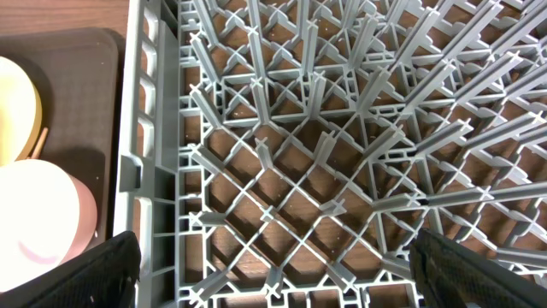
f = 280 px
Query: How far must you still advance to be level with the brown tray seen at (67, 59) (centimetres)?
Result: 30.0 centimetres
Query: Tell me if the brown tray is further right than the fingers.
Result: No
Query: How much should the hand move up or down, in its own frame, to line up with the brown tray (centimetres)?
Result: Up 3.3 centimetres
